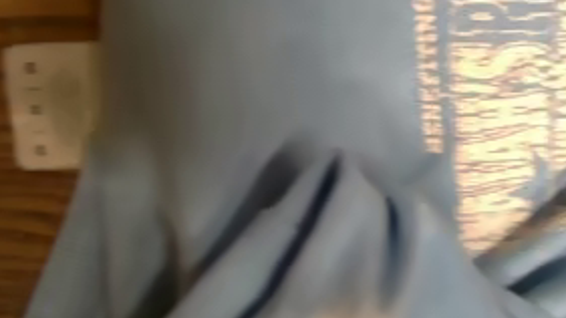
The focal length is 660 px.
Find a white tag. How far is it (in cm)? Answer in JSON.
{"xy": [39, 103], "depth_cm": 13.8}
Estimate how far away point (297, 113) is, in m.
0.140
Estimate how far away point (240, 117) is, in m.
0.139
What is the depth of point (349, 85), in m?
0.140
